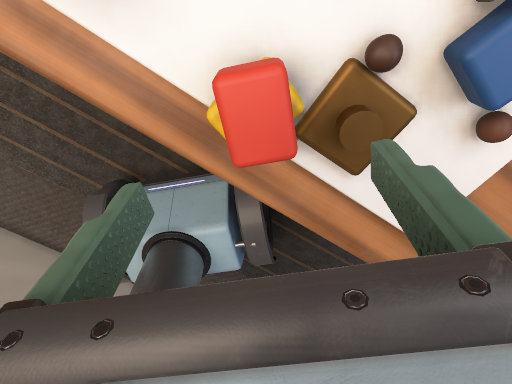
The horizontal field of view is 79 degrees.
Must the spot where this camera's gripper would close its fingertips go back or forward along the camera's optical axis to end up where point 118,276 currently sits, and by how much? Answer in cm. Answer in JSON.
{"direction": "back", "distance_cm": 3.1}

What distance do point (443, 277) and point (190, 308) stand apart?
1.93 inches

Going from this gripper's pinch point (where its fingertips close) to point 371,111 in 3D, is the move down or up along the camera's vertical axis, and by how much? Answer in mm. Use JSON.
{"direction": "up", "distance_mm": 66}

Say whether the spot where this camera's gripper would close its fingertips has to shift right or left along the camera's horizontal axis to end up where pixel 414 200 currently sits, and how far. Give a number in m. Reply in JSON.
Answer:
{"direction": "right", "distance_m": 0.052}

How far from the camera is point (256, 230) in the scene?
859mm

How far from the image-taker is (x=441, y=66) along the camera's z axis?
28.3 centimetres

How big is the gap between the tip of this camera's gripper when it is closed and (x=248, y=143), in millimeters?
92

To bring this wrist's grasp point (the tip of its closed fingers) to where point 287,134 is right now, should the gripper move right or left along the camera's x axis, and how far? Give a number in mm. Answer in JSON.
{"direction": "right", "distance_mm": 24}

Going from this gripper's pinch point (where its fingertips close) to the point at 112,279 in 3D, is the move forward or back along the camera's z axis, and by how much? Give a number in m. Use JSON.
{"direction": "back", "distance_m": 0.035}

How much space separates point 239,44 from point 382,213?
0.245 metres

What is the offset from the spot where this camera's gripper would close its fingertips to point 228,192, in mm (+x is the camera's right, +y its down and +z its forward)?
(-81, 7, 766)

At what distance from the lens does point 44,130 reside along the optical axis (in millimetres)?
1074

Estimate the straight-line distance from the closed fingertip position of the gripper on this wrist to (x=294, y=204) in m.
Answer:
0.226

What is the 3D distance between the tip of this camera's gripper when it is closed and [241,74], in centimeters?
9.9

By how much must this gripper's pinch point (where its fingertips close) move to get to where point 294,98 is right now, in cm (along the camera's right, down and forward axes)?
(3.3, -7.3, 11.0)

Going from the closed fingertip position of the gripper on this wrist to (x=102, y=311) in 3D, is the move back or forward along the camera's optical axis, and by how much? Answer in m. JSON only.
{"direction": "back", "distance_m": 0.086}

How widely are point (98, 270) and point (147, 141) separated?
1.052m

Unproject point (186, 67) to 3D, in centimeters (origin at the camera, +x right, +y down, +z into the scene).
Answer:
(-6.4, -11.5, 28.7)

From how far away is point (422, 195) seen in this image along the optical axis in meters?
0.101

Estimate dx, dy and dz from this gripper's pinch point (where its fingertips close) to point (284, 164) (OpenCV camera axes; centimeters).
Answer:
(3.2, -2.5, 19.3)
